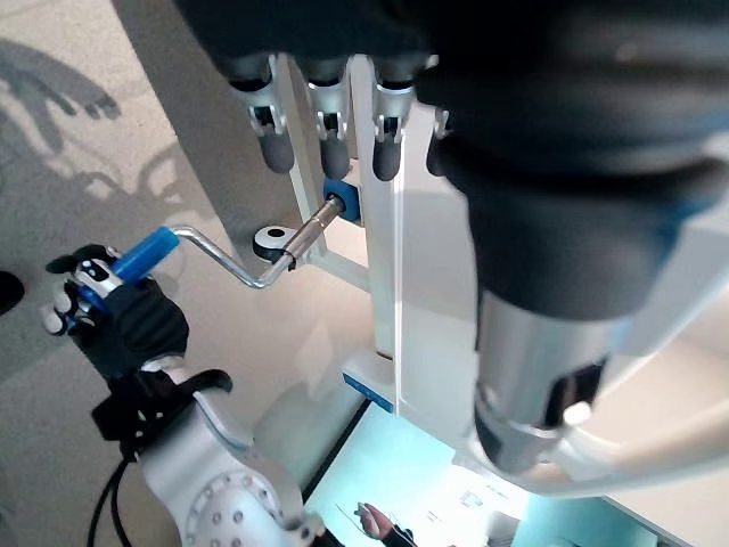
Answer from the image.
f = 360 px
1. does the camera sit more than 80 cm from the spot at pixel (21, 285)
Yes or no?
no
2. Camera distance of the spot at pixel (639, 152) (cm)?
approx. 4.8 cm
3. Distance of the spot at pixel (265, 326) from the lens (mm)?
approx. 875 mm
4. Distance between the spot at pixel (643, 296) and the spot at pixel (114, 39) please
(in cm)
approx. 61.4 cm
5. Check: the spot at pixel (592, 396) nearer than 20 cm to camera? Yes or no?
yes
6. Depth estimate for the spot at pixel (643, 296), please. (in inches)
approx. 2.5 in
